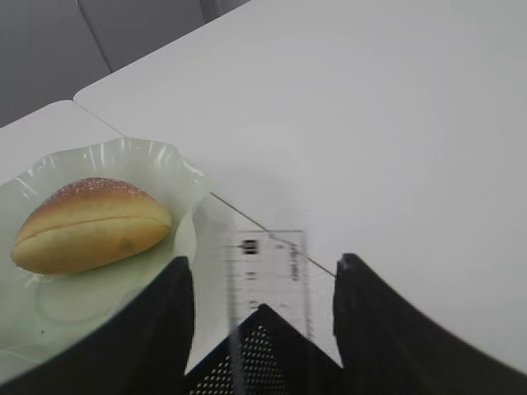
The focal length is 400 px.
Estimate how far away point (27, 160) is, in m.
0.51
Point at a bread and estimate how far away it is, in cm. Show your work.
Location: (91, 223)
Edges: (73, 183), (101, 266)
Apparent size = sqrt((101 - 73)^2 + (266 - 183)^2) = 88 px
Real size: about 6.8 cm
Depth = focal length * real size / apparent size = 400 * 6.8 / 88 = 30.9 cm
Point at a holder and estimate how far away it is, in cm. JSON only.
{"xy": [272, 362], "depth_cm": 16.5}
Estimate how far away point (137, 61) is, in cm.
70.8
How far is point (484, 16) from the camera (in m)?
0.55
